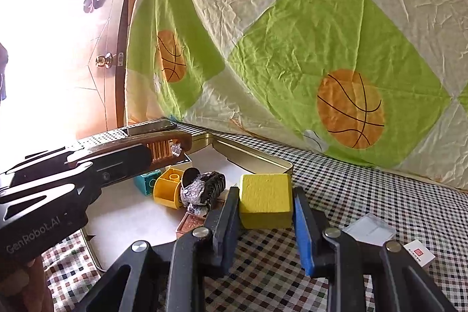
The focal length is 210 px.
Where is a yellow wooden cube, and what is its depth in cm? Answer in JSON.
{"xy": [265, 193], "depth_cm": 10.8}
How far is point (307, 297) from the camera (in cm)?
14.6
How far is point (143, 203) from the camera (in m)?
0.230
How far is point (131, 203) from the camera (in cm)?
22.2
